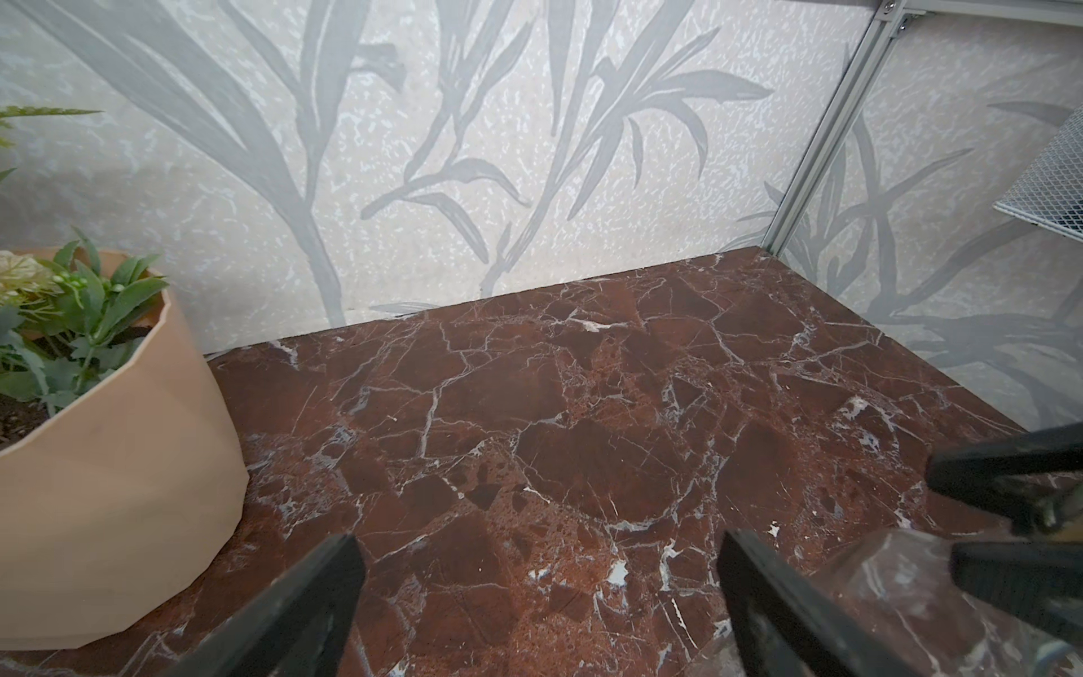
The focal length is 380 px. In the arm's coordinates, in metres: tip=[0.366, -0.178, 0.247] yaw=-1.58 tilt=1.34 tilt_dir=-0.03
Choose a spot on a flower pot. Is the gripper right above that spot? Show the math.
Flower pot: at (122, 485)
Going straight down, the gripper lands: below the image
Error right in the image ~ -0.216 m
Error up in the image ~ 0.067 m
Image right, in the arm's axes = (cos(yaw), sin(yaw)) = (cos(-1.58), sin(-1.58)) = (-0.009, -1.000)
Image up, in the arm's axes = (-sin(yaw), cos(yaw)) = (1.000, -0.009)
Move = error right * image right + error up * image up = -0.216 * (-0.009, -1.000) + 0.067 * (1.000, -0.009) = (0.069, 0.215) m
Target = tip + move = (0.366, -0.178) + (0.069, 0.215) = (0.435, 0.037) m
Length of the move = sqrt(0.069**2 + 0.215**2) = 0.226 m
Lined up (within 0.02 m)? 0.226 >= 0.02, so no
